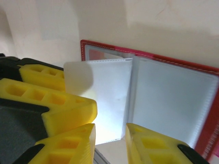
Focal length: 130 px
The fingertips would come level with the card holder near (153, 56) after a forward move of 3.6cm.
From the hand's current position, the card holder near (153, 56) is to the right.
